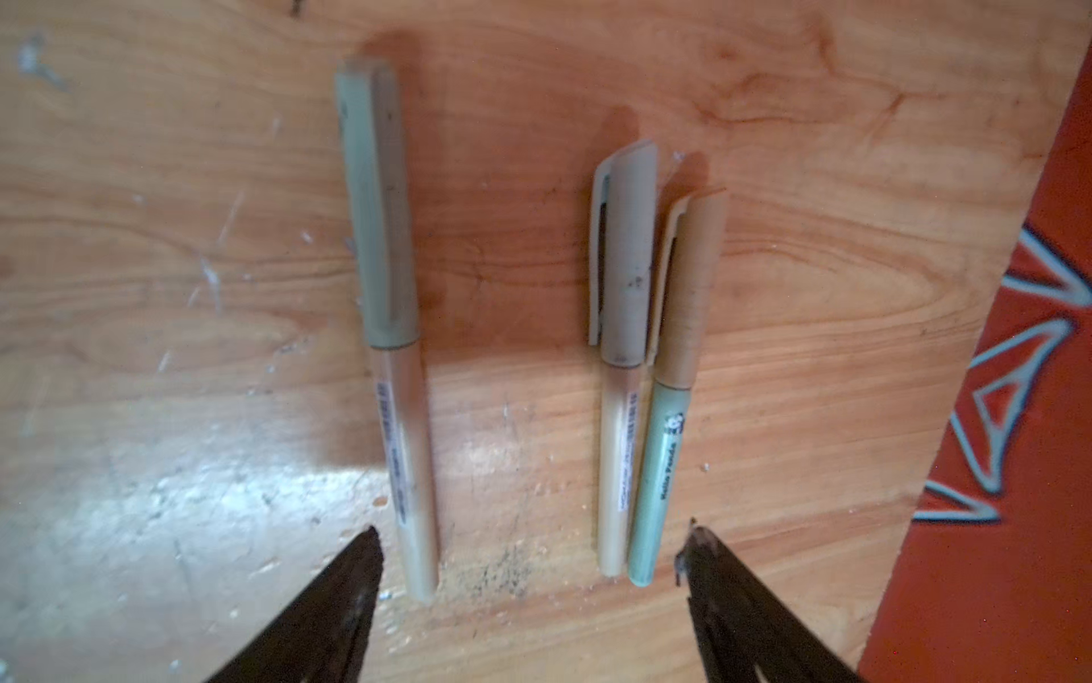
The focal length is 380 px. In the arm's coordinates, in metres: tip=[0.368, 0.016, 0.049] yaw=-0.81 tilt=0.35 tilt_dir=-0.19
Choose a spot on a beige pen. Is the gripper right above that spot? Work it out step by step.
Beige pen: pixel (369, 110)
Where the gripper would land: (500, 467)
Offset right in the image ≈ -0.028 m
Offset up in the image ≈ 0.094 m
Image right, in the arm's axes = (cos(yaw), sin(yaw)) = (cos(-0.81), sin(-0.81)) = (0.689, -0.724)
Image up, in the arm's axes = (-sin(yaw), cos(yaw)) = (0.724, 0.689)
Move = offset right × image right + offset up × image up = -0.028 × (0.689, -0.724) + 0.094 × (0.724, 0.689) = (0.049, 0.085) m
New position = tip + move = (0.368, 0.016) + (0.049, 0.085) = (0.417, 0.101) m
Length of the move = √(0.049² + 0.085²) = 0.098 m
Lined up (within 0.02 m)? 0.098 ≥ 0.02, so no
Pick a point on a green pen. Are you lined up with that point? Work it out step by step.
Green pen: pixel (699, 212)
Where the gripper would land: (500, 467)
Offset right in the image ≈ 0.058 m
Offset up in the image ≈ 0.075 m
Image right, in the arm's axes = (cos(yaw), sin(yaw)) = (cos(-0.81), sin(-0.81)) = (0.689, -0.724)
Image up, in the arm's axes = (-sin(yaw), cos(yaw)) = (0.724, 0.689)
Move = offset right × image right + offset up × image up = 0.058 × (0.689, -0.724) + 0.075 × (0.724, 0.689) = (0.094, 0.010) m
New position = tip + move = (0.368, 0.016) + (0.094, 0.010) = (0.462, 0.026) m
Length of the move = √(0.094² + 0.010²) = 0.095 m
Lined up (within 0.02 m)? 0.095 ≥ 0.02, so no
